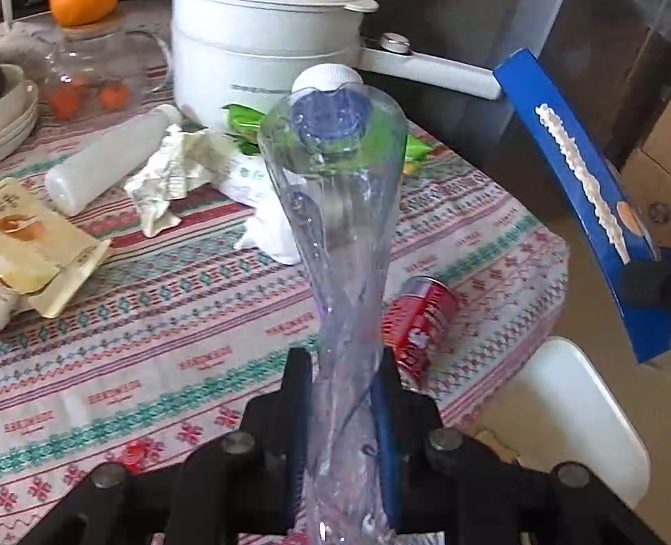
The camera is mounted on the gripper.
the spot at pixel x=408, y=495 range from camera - 2.8 inches
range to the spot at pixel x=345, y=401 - 4.2 inches
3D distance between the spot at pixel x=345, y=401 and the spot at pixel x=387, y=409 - 0.7 inches
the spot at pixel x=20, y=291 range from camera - 9.9 inches
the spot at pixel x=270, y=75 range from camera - 15.2 inches
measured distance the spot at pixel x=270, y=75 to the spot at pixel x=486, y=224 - 11.0 inches
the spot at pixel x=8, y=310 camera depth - 9.5 inches
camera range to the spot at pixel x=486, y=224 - 17.7 inches
